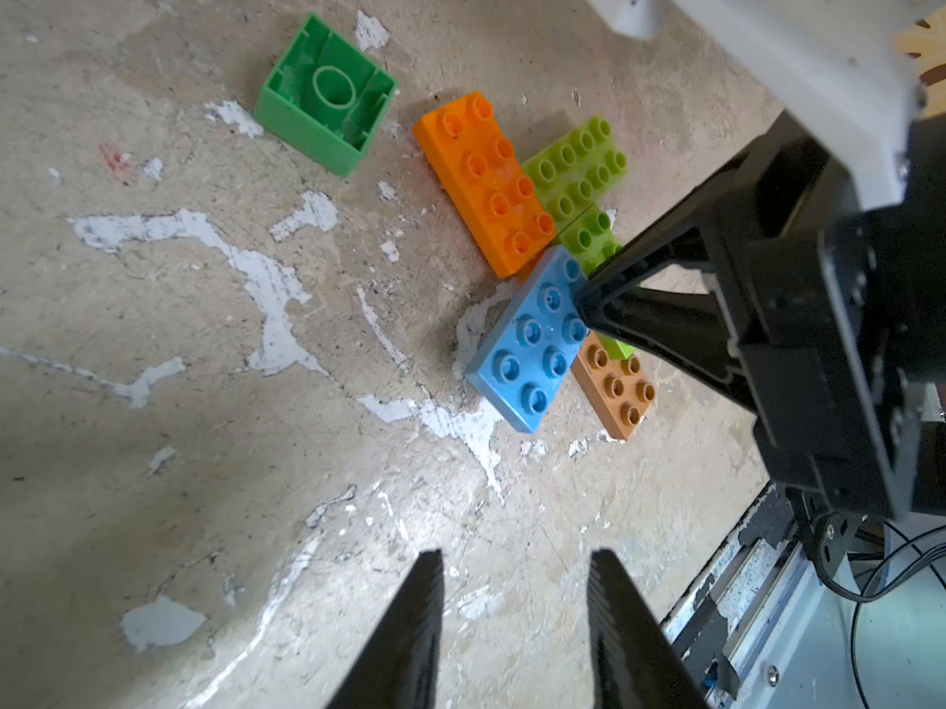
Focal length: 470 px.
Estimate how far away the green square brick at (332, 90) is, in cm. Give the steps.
Real span: about 3.6 cm
Edges: (294, 147), (359, 52)
Apparent span = sqrt((359 - 294)^2 + (147 - 52)^2) = 115 px
Depth = focal length * real span / apparent span = 470 * 3.6 / 115 = 14.7 cm
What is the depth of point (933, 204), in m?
0.090
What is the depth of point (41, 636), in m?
0.108
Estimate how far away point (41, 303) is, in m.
0.116
